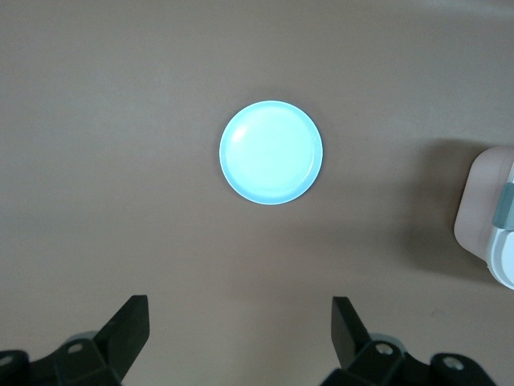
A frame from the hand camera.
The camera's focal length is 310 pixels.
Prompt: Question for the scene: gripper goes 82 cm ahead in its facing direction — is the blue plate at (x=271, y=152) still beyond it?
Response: no

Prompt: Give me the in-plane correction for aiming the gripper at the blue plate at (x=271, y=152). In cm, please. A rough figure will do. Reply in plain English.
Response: Shift 3 cm to the right and 11 cm up.

